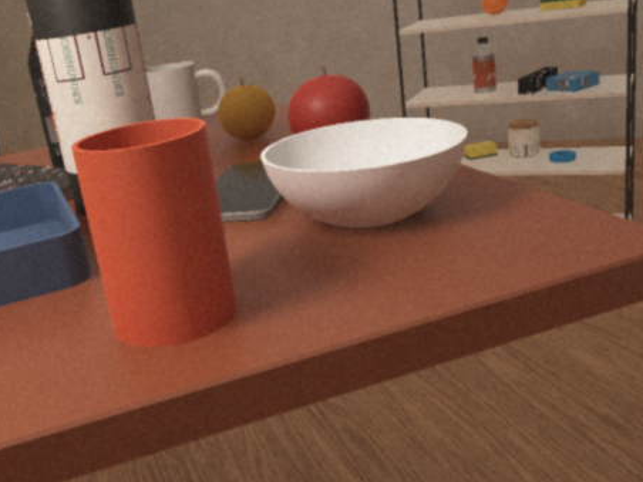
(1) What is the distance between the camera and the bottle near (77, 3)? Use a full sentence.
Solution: Measured from the camera, the bottle near (77, 3) is 591 mm away.
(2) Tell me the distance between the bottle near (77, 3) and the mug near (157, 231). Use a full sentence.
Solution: The distance from the bottle near (77, 3) to the mug near (157, 231) is 299 mm.
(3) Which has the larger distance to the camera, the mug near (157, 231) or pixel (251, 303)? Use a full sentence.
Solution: Between the mug near (157, 231) and pixel (251, 303), the more distant from the lens is pixel (251, 303).
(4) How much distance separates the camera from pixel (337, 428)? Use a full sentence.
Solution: Pixel (337, 428) appears at a camera distance of 1528 mm.
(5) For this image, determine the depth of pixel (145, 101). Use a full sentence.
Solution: From the lens, pixel (145, 101) is about 650 mm away.
